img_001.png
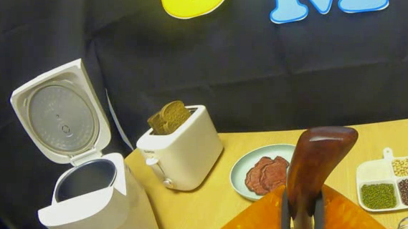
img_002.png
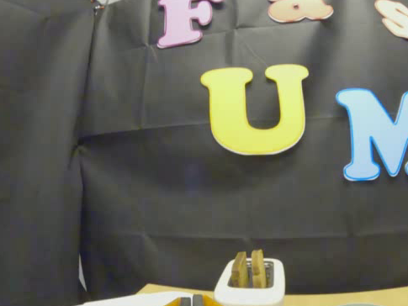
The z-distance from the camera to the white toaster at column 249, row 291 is 427 mm.
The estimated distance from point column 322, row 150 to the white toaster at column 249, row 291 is 506 mm.
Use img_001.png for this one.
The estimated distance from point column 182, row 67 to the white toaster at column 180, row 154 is 415 mm.
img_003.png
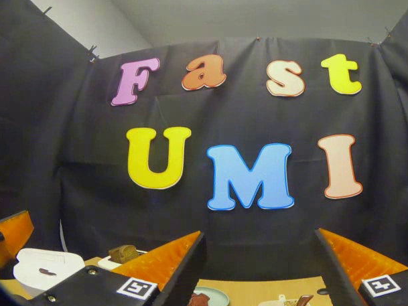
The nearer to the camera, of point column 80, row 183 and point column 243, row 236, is point column 243, row 236.
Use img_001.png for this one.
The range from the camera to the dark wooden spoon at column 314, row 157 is 91 mm.
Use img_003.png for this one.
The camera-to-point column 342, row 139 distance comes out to 775 mm.
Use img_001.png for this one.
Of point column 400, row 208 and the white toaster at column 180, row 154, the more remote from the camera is the white toaster at column 180, row 154.
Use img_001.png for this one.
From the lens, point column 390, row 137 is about 430 mm away.
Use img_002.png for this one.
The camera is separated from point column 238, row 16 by 911 mm.
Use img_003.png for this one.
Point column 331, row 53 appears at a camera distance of 963 mm.
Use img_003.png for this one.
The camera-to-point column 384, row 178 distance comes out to 647 mm.
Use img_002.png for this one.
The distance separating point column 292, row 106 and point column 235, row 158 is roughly 254 mm.
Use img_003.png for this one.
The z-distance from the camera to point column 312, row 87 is 913 mm.
